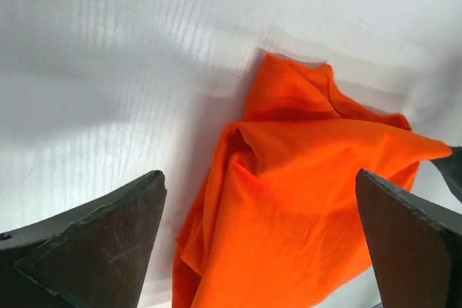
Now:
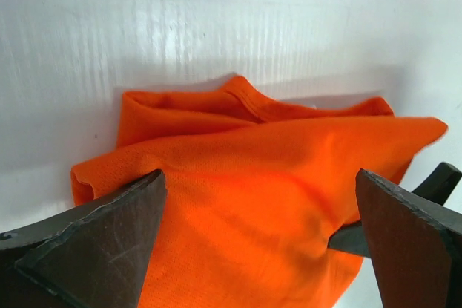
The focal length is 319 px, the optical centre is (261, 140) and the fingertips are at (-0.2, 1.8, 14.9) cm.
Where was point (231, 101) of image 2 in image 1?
[324, 79]
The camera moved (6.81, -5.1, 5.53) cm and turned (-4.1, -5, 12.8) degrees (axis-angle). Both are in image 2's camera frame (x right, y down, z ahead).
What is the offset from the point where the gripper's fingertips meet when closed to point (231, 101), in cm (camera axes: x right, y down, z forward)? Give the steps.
Same point in image 1: (324, 79)
Lens distortion: small
Without the rotation = (324, 79) rotated by (4.1, 5, -12.8) degrees = (336, 37)
Shift in x = 336 − 231 = 105 px
Pixels from centre = 336 − 261 = 75 px
Depth = (focal length × move right − pixels from centre × move ahead) ÷ shift = (319 × 6.81 − 75 × 5.53) ÷ 105 = (2172.39 − 414.75) ÷ 105 = 1757.64 ÷ 105 = 16.7 cm
Right of the camera = (x − centre x) × depth ÷ focal length = (231 − 261) × 16.7 ÷ 319 = -1.6 cm
Down from the camera = (y − centre y) × depth ÷ focal length = (101 − 140) × 16.7 ÷ 319 = -2.0 cm
From the fingertips = (right, down, depth) − fingertips = (-1.6, -2.0, 16.7) − (-0.2, 1.8, 14.9) = (-1.4, -3.8, 1.8) cm
Between the fingers? no
